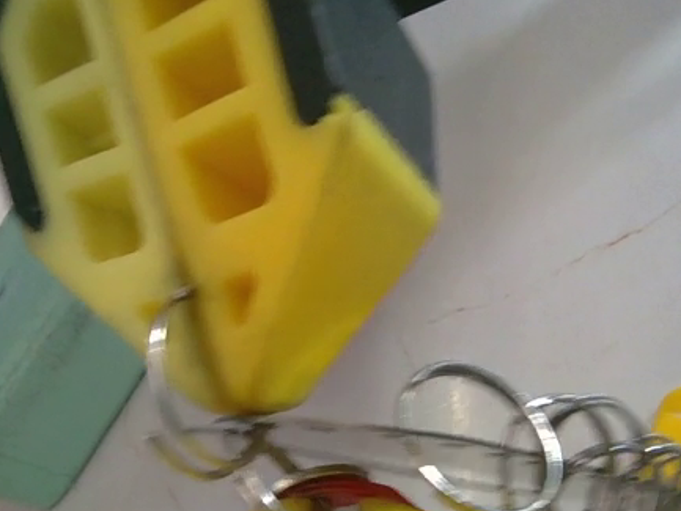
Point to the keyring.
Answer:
(482, 444)

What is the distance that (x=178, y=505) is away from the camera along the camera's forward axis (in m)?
0.35

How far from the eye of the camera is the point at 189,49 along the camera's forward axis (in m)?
0.07

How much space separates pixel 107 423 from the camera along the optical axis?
1.449 ft

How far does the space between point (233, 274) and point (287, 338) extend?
0.01 metres

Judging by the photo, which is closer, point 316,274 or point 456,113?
point 316,274

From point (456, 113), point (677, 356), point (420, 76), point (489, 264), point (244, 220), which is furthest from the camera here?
point (456, 113)

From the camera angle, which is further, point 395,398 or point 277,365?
point 395,398

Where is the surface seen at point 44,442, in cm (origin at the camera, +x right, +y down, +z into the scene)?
(-20.8, 13.1, 41.9)

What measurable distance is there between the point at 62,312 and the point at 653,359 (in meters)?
0.35

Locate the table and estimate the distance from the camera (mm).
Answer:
(637,159), 271 mm

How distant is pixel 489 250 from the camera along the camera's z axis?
299 mm

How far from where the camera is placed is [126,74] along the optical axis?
75 mm

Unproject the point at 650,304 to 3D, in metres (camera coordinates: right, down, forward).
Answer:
(0.117, 0.019, 0.235)

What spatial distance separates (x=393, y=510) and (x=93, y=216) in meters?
0.06

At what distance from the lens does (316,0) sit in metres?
0.07

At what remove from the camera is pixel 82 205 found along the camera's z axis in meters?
0.08

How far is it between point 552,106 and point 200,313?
0.29 meters

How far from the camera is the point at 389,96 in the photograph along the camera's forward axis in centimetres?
8.1
